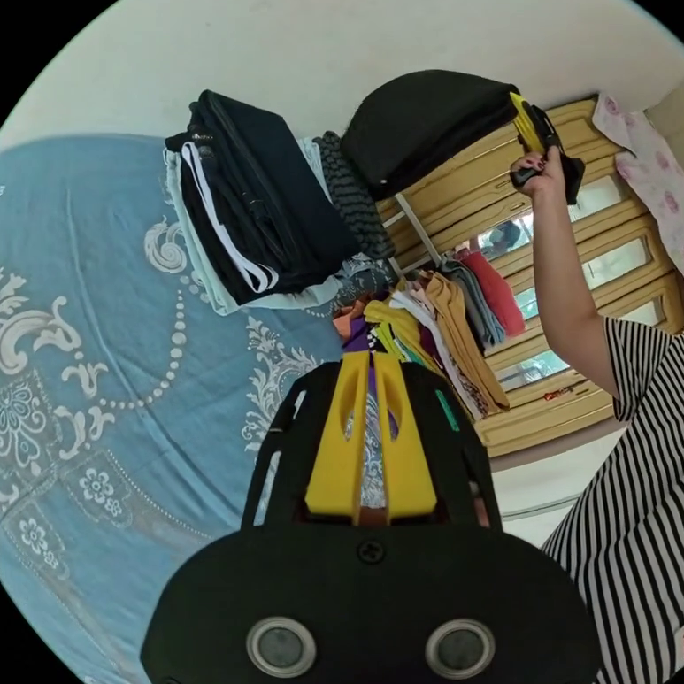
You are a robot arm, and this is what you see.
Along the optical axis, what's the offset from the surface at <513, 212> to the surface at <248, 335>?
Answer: -59.9cm
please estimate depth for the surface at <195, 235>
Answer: 37.7cm
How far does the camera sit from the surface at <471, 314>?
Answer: 86.0cm
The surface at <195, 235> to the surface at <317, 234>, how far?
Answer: 22.8cm
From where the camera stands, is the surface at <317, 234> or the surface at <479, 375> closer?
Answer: The surface at <317, 234>
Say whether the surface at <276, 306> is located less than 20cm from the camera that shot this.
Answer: No
